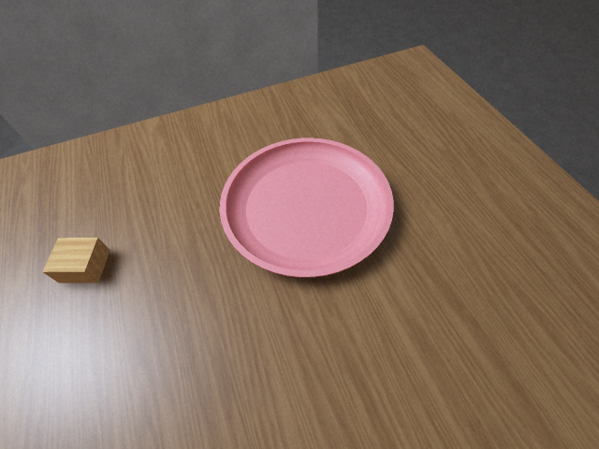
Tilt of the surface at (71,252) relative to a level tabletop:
0 deg
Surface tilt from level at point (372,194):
26 deg
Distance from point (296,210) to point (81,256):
15.8 cm
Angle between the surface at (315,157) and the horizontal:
22 deg
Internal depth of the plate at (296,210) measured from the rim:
1.1 cm
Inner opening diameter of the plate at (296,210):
12.6 cm
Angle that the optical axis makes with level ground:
56 deg
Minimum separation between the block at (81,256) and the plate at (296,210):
8.9 cm
